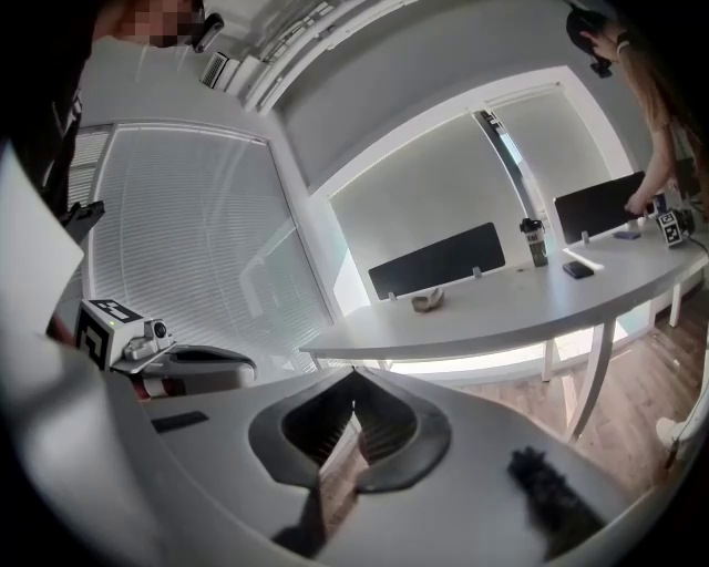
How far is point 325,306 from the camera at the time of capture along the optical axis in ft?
3.635

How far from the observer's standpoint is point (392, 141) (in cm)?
92.4

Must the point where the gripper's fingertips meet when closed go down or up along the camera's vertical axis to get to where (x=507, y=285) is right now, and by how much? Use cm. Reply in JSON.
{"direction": "up", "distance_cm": 4.6}

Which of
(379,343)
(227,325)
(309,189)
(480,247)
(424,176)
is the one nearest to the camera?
(379,343)

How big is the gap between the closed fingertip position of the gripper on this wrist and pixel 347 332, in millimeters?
742

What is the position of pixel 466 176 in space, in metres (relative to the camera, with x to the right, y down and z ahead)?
(0.687, -0.662, 0.815)

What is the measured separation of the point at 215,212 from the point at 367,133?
43.85 inches

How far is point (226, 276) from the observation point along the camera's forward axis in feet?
2.315

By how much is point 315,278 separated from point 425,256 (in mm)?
715

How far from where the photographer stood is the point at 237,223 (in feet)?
2.629

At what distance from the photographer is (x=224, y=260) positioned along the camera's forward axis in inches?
28.03

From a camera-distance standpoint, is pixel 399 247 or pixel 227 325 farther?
pixel 399 247

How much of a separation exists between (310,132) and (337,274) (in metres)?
1.340

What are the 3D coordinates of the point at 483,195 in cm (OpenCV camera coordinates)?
(77.3, -53.3, 79.5)

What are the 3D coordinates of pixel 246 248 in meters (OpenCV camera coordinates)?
(-0.603, -0.192, 0.815)

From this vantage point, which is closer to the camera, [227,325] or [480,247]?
[227,325]

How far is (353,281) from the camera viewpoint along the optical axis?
1.364 metres

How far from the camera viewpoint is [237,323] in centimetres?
69.2

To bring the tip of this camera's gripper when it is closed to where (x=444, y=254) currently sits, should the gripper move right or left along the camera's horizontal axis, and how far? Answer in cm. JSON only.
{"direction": "right", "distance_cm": 49.4}

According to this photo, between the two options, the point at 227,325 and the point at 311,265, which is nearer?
the point at 227,325

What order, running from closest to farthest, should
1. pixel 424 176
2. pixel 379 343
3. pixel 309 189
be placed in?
pixel 379 343, pixel 424 176, pixel 309 189

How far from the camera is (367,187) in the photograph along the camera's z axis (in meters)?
1.175

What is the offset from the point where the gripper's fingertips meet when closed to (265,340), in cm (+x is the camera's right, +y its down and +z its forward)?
(-45.5, 23.9, 66.1)

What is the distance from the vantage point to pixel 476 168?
0.770 metres

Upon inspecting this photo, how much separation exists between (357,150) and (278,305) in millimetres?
1147

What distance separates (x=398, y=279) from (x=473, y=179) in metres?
0.796

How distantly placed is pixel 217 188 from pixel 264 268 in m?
0.573
